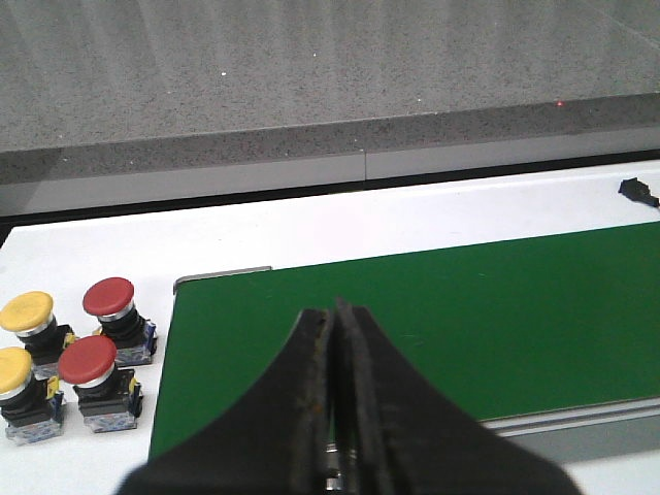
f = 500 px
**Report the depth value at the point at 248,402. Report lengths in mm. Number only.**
74

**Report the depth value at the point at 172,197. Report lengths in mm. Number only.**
591

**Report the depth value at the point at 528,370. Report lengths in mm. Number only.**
326

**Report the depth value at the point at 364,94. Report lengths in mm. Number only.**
579

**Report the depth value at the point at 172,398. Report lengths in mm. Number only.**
327

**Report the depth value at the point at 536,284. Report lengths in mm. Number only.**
381

